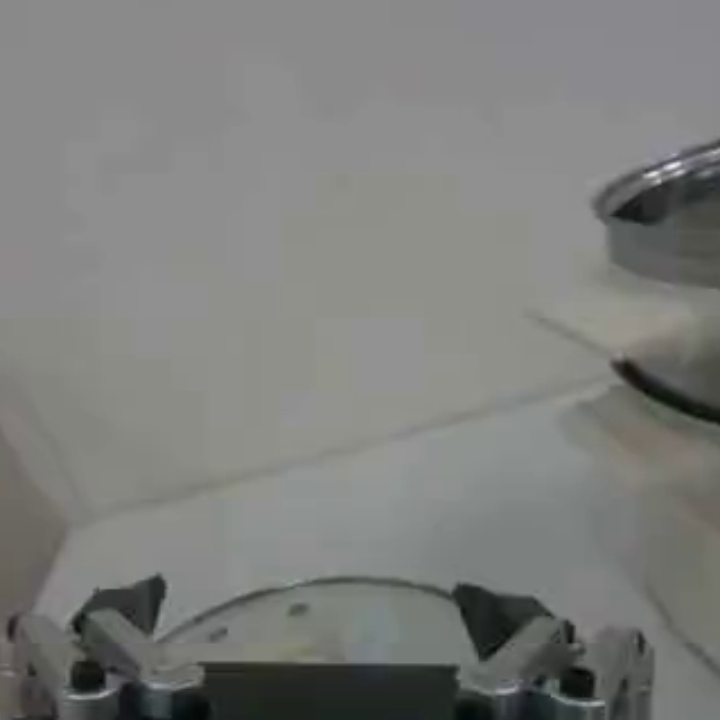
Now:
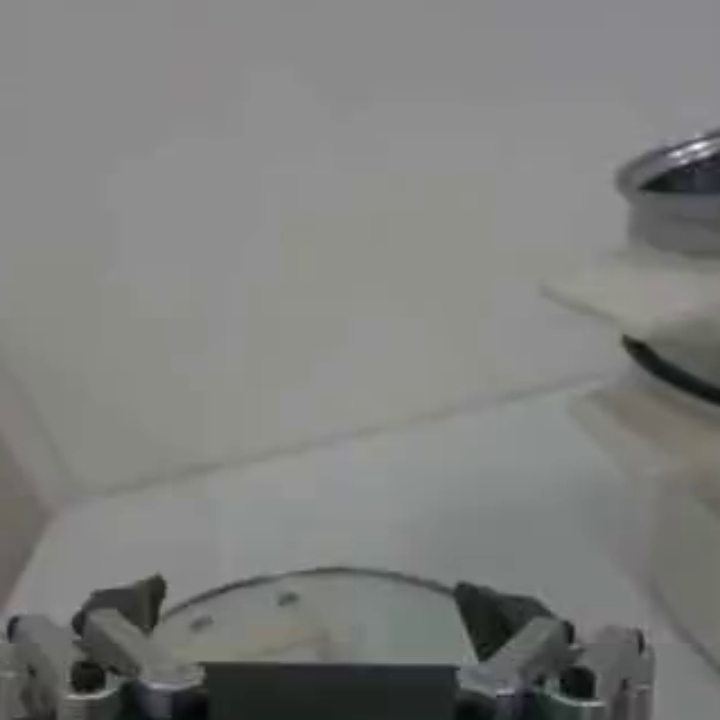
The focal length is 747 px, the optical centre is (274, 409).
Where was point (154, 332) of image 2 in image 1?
[161, 354]
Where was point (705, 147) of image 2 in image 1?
[679, 167]
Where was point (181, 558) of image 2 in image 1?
[193, 569]
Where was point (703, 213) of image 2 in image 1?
[670, 241]
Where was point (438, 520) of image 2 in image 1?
[442, 527]
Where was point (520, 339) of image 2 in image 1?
[515, 348]
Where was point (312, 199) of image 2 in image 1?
[309, 221]
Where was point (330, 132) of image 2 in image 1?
[324, 156]
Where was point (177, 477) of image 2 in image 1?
[187, 492]
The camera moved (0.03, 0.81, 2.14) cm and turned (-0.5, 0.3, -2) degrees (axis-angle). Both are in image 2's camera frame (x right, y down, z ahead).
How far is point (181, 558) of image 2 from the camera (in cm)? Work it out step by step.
Same point in image 1: (193, 569)
Lens distortion: small
With the camera's turn undone = (193, 569) rotated by (0.5, -0.3, 2) degrees = (184, 559)
Disparity in x = 184 − 181 = 3 px, too small to triangulate
Estimated depth ≈ 56.2 cm
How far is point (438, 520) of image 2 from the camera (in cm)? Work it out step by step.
Same point in image 1: (442, 527)
Lens distortion: small
With the camera's turn undone = (442, 527) rotated by (0.5, -0.3, 2) degrees = (434, 526)
Disparity in y = 526 − 520 = 6 px, too small to triangulate
Estimated depth ≈ 52.4 cm
